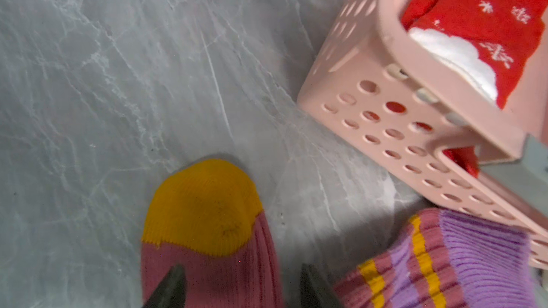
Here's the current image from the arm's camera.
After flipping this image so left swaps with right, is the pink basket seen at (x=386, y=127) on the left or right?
left
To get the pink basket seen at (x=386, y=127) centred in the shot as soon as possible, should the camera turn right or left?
right
